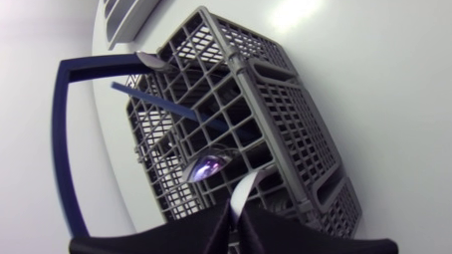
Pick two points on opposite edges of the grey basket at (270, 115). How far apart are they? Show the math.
True size ≈ 17.6 cm
Opposite edges: (148, 176), (314, 105)
Size in the image = √((314 - 148)² + (176 - 105)²) = 181 px
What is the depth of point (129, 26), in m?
0.38
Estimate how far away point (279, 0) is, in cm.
22.0
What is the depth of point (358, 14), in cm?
17.0
